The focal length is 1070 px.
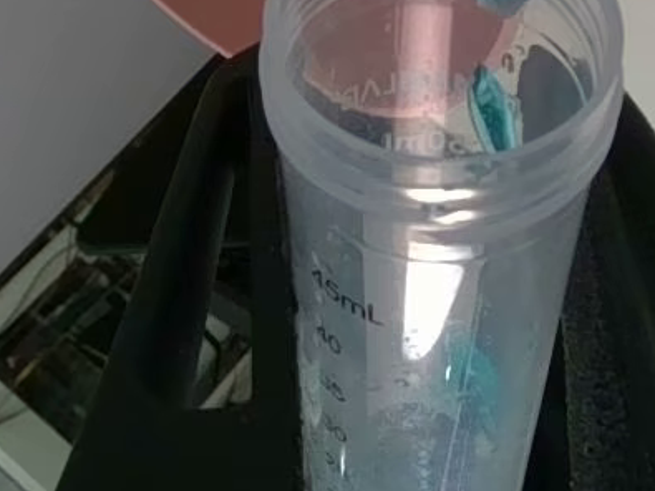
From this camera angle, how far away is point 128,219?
99.3 centimetres

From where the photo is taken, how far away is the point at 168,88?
729 millimetres

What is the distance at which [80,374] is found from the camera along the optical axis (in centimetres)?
258.1

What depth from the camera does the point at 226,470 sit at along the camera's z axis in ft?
0.253

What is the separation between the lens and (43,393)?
2.599 metres

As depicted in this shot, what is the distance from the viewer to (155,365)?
0.086 m

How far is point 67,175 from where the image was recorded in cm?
67.5

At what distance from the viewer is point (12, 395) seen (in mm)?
2607

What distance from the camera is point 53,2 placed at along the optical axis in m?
0.508
